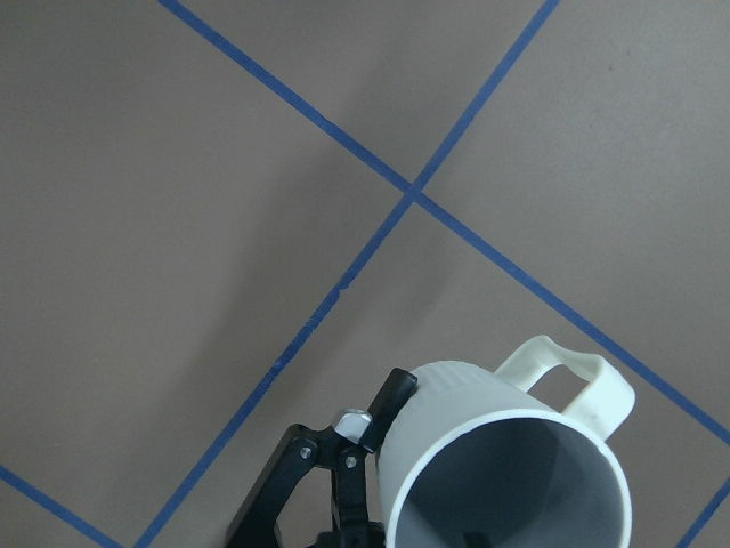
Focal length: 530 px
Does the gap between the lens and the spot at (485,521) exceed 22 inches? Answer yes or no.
No.
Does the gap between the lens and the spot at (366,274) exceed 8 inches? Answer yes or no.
Yes.
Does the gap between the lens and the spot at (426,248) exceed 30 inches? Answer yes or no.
No.
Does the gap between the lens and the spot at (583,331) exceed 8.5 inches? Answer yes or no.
Yes.
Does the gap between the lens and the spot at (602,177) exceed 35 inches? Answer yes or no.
No.
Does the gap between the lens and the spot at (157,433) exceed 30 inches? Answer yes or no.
No.
